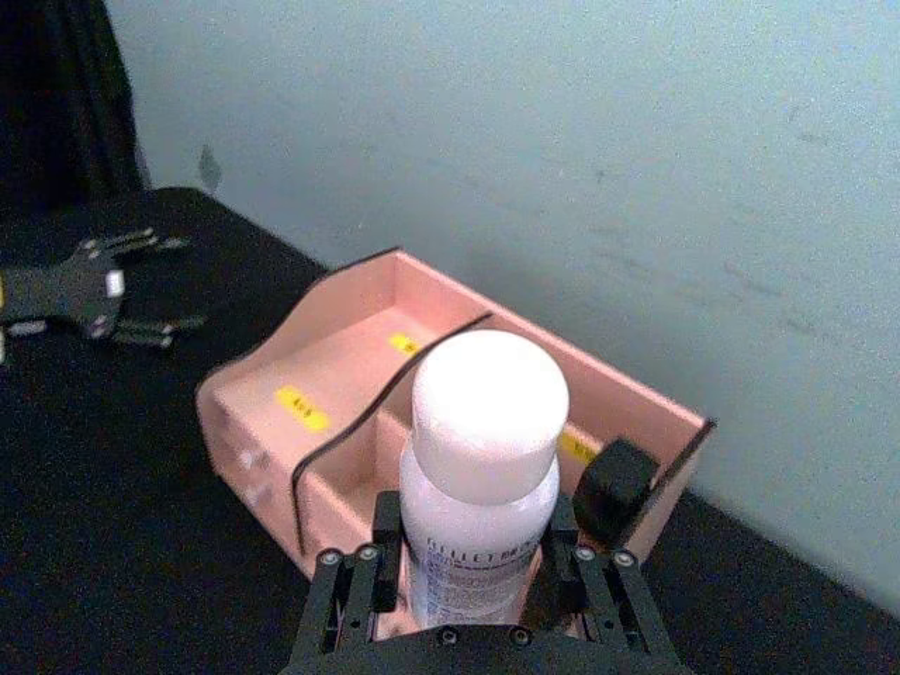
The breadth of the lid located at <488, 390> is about 3.2 cm.
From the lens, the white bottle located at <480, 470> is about 11.4 cm away.
